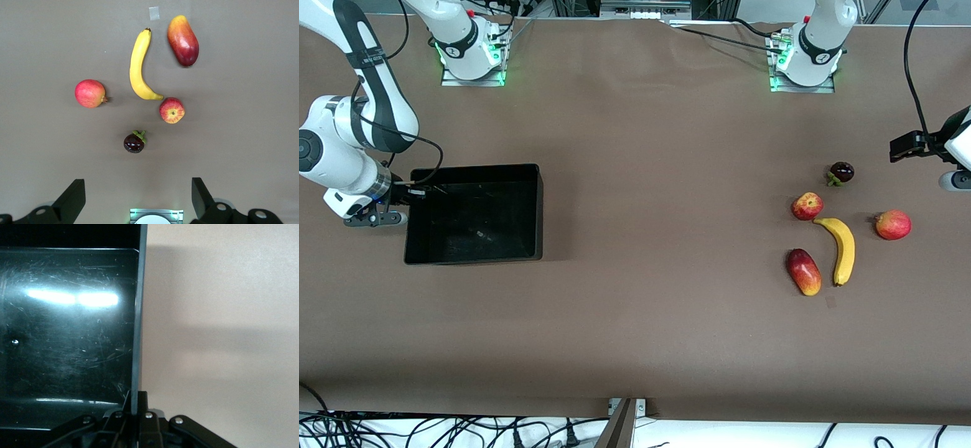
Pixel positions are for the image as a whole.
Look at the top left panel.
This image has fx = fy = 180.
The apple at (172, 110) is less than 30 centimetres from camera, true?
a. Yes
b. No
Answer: b. No
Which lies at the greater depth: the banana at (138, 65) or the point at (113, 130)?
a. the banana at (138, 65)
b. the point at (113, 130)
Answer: b. the point at (113, 130)
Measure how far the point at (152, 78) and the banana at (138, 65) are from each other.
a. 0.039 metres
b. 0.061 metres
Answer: b. 0.061 metres
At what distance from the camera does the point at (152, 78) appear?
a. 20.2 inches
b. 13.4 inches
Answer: a. 20.2 inches
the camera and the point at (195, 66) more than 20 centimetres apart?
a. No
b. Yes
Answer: b. Yes
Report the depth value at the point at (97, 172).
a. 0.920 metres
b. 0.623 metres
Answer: b. 0.623 metres
